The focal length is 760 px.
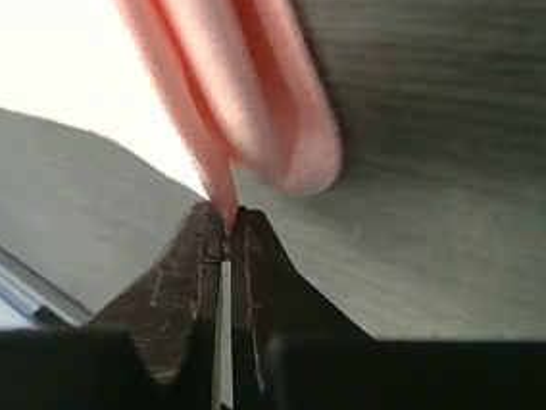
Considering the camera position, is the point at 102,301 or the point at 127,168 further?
the point at 102,301

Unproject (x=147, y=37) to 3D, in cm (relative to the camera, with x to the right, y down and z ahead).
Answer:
(-2.2, -2.9, 12.8)

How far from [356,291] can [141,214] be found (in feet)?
0.307

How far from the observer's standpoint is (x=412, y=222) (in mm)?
128

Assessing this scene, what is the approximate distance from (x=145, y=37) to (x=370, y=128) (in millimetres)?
42

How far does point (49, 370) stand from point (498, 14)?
7.0 centimetres

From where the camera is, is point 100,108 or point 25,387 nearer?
point 25,387

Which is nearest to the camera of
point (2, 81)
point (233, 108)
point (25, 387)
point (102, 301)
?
point (25, 387)

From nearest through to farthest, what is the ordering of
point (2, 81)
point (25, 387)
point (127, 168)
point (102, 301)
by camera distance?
point (25, 387), point (127, 168), point (2, 81), point (102, 301)

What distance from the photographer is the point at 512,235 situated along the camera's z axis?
112mm

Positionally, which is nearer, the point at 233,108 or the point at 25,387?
the point at 25,387

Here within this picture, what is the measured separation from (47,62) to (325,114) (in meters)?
0.101

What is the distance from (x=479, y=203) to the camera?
112mm

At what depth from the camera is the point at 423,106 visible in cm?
10.6

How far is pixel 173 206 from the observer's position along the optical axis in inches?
8.07

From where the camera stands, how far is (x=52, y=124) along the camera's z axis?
23.5 cm

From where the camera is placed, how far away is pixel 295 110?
0.409ft

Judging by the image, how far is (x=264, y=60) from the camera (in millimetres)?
122

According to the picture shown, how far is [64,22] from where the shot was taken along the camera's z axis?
17.0 centimetres

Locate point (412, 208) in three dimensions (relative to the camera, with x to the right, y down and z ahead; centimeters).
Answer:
(2.3, 0.0, 12.5)

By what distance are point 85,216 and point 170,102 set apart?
160 millimetres

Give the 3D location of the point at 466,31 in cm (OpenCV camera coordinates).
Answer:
(2.4, -2.1, 9.2)
